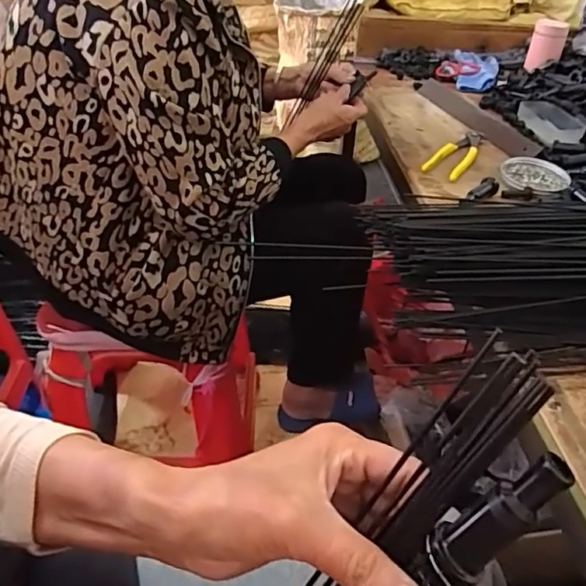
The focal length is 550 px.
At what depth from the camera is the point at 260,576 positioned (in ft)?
1.38

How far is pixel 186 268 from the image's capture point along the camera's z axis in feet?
2.55

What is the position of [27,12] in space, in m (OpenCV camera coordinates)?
(-0.312, -0.329, 0.621)

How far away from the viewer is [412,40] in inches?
43.37

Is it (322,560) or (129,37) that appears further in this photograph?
(129,37)

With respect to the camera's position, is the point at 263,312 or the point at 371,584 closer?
the point at 371,584

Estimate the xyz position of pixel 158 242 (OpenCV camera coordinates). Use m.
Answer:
(-0.186, -0.072, 0.762)

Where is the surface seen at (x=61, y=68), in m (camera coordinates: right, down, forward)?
(-0.272, -0.265, 0.627)

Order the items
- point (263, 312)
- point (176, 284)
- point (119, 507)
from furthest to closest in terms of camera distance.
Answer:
point (263, 312)
point (176, 284)
point (119, 507)

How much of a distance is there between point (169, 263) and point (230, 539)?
55.5 centimetres

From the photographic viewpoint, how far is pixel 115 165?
69.4 centimetres

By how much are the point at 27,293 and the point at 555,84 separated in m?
1.32

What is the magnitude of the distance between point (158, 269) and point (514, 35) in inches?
35.23

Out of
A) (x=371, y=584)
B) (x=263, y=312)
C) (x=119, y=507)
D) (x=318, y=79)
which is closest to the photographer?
(x=371, y=584)

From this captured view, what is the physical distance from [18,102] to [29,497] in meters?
0.53

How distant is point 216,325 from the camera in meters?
0.85

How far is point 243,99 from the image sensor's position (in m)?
0.73

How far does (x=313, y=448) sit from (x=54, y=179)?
58.0cm

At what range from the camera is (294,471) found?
0.893ft

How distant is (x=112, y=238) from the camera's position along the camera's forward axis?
29.11 inches

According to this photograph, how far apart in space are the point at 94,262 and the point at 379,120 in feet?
1.58

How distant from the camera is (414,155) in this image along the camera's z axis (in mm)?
779

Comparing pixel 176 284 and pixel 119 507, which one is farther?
pixel 176 284
